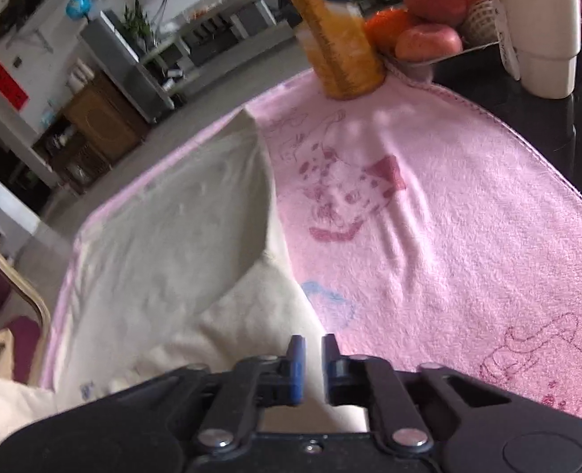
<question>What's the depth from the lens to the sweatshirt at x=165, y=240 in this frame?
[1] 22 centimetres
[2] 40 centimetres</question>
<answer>2</answer>
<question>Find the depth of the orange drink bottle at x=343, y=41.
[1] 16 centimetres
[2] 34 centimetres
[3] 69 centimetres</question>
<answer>2</answer>
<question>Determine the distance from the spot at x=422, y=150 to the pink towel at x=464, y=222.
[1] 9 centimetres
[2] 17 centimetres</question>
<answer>1</answer>
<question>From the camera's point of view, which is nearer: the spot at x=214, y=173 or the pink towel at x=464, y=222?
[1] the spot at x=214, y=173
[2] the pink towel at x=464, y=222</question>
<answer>2</answer>
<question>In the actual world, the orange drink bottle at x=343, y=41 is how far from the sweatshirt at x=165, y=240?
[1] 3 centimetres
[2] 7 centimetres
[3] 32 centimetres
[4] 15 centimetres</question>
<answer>3</answer>
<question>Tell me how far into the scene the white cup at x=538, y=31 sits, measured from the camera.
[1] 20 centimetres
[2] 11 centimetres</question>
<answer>1</answer>
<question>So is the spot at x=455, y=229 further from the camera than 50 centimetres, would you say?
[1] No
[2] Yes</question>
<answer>1</answer>
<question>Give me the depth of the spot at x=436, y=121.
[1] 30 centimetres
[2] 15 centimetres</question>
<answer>1</answer>
